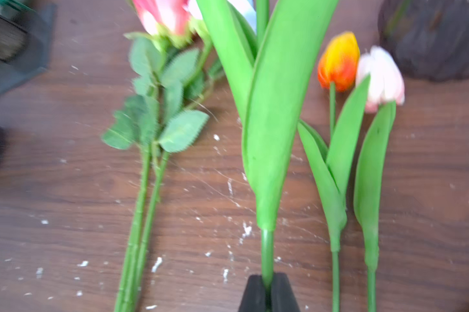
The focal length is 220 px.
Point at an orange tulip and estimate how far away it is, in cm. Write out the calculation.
Location: (337, 66)
Endpoints: (334, 83), (344, 32)
Apparent size = √((344 - 334)² + (83 - 32)²) = 52 px
Physical size ≈ 4.5 cm
Distance from the camera = focal length × physical size / apparent size = 220 × 4.5 / 52 = 19.0 cm
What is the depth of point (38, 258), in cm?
24.0
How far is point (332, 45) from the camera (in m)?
0.20
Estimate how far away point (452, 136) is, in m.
0.17
